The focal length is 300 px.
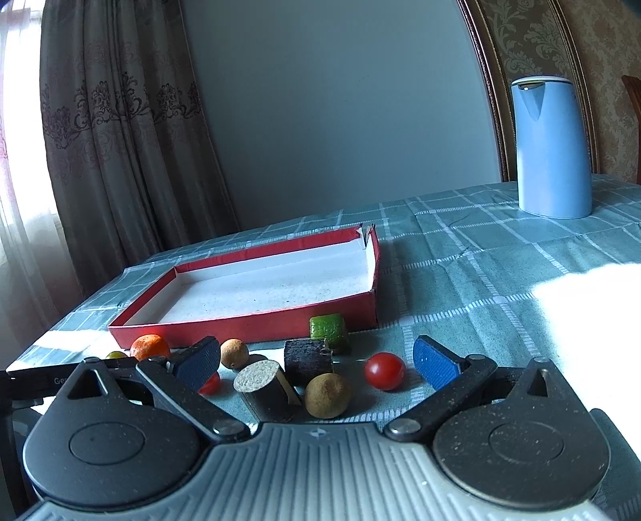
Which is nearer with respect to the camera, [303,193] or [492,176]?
[492,176]

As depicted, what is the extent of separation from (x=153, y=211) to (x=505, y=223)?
1.14 m

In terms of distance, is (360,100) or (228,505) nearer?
(228,505)

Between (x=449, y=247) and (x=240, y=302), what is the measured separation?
26.6cm

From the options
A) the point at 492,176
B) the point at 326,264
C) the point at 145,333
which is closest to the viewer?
the point at 145,333

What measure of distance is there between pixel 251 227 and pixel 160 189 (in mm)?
520

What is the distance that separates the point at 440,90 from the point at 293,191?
29.46 inches

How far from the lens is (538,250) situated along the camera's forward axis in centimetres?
27.5

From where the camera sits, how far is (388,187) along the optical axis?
1.13 m

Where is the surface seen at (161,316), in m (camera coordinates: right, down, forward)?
(-0.212, 0.067, 0.363)

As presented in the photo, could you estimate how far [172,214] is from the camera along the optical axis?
1065 millimetres

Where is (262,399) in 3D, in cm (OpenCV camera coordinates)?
(-3.3, 7.9, 16.5)

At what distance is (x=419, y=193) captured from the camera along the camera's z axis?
3.588 feet

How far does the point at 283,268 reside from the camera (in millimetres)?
415

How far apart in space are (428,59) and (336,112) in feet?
1.40

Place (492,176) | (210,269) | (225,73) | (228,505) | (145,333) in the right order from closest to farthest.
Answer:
1. (228,505)
2. (145,333)
3. (210,269)
4. (492,176)
5. (225,73)

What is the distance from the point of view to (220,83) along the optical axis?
1169mm

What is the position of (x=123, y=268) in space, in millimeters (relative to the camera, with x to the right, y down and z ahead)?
(-694, 3, 907)

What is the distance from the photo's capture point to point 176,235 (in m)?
1.09

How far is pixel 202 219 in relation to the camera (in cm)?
128.6

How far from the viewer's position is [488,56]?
0.66 meters

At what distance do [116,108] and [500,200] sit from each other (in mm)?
1242

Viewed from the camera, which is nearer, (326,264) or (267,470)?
(267,470)
